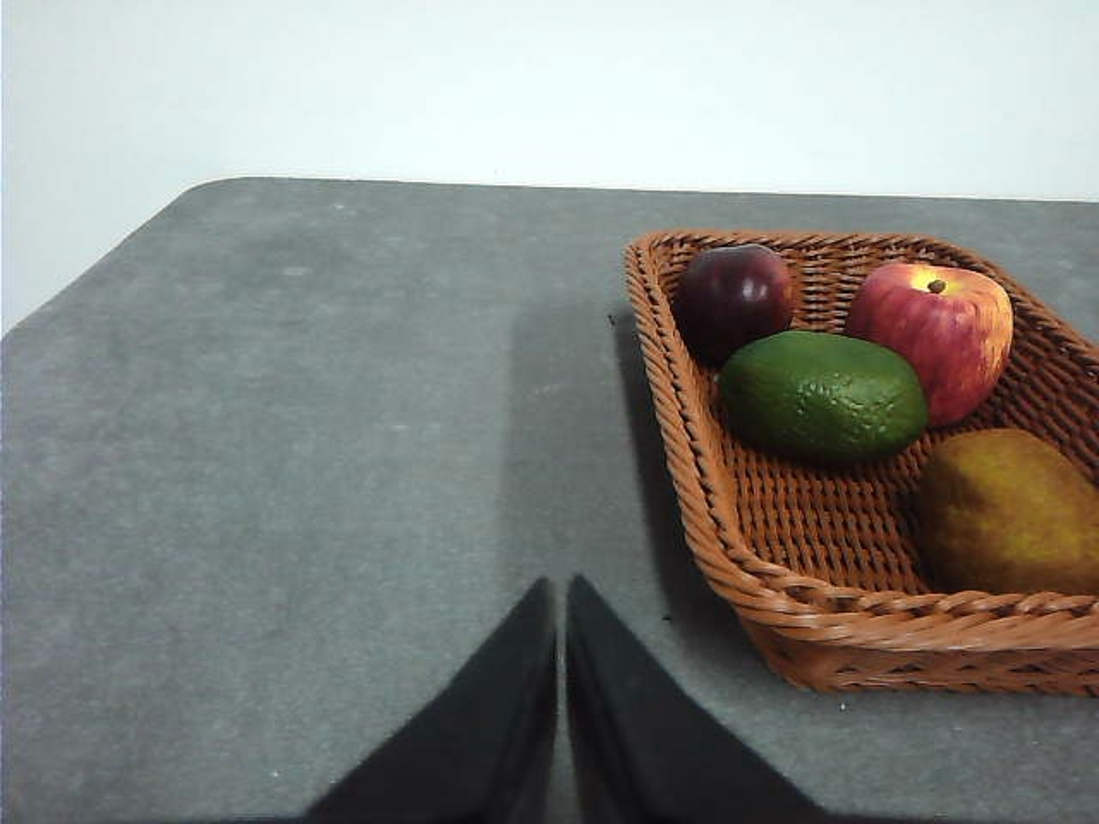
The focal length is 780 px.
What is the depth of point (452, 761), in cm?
7.5
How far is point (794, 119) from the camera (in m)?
0.685
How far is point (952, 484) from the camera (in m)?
0.271
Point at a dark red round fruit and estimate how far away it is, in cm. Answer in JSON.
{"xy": [735, 297], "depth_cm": 37.8}
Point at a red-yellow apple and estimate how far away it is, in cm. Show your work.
Location: (929, 327)
Edge pixels: (884, 264), (993, 386)
Span in pixels = sqrt((993 - 884)**2 + (386 - 264)**2) = 164 px
Actual span ~ 7.2 cm
Distance = focal length * actual span / span in pixels = 780 * 7.2 / 164 = 34.2 cm
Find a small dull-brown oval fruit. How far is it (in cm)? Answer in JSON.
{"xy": [1005, 512], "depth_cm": 25.2}
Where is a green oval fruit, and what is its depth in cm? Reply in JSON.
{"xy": [821, 395], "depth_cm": 31.0}
